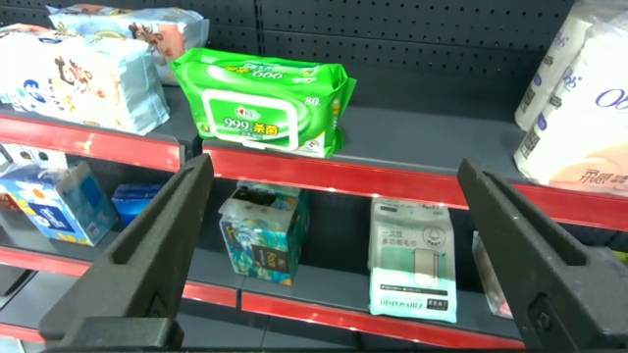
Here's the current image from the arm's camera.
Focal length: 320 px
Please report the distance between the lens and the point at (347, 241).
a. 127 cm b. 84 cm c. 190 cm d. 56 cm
b
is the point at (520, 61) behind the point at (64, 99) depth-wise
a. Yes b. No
a
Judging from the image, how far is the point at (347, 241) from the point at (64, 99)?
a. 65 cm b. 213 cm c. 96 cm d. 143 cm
a
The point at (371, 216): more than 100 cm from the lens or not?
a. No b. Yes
a
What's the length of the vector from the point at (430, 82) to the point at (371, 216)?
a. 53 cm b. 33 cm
b
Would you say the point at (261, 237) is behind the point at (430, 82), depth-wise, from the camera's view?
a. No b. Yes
b
